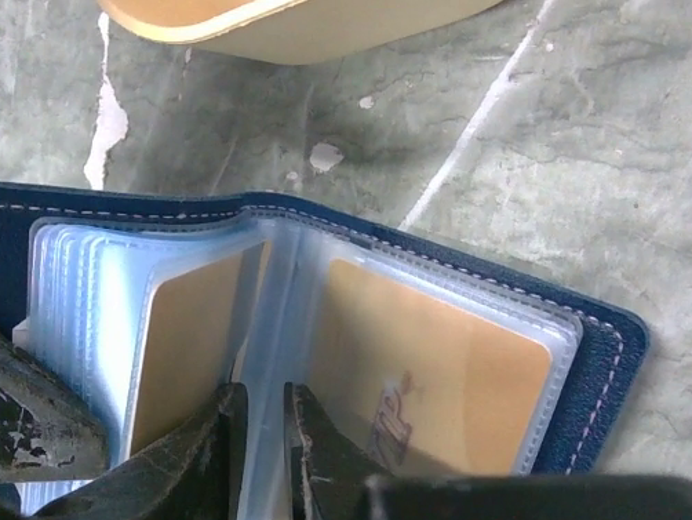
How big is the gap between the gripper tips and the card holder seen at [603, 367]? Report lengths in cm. Around 7.7 centimetres
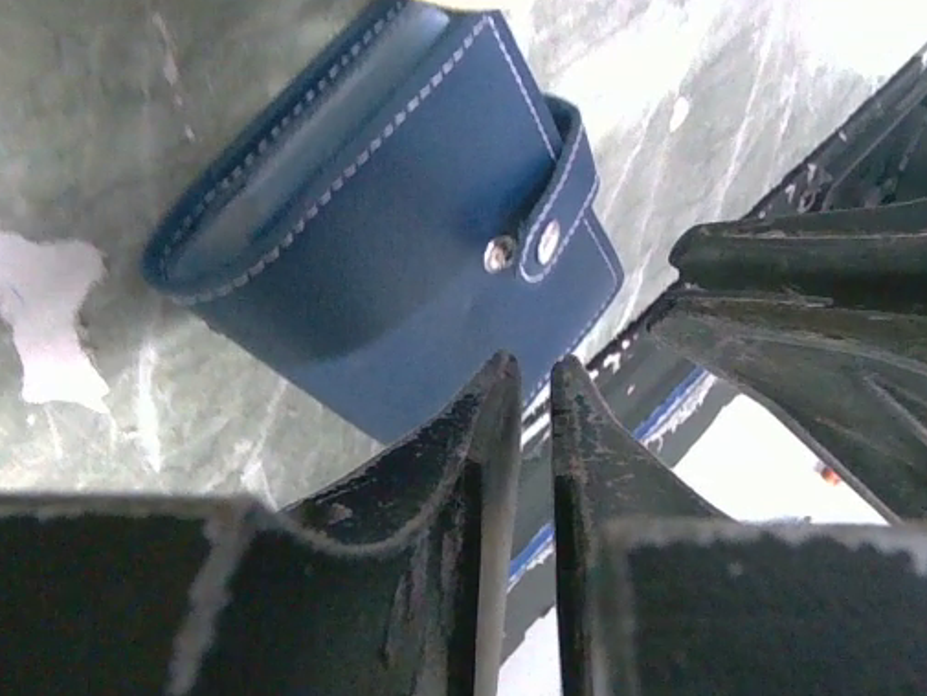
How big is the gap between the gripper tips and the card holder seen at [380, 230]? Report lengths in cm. Around 3.8 centimetres
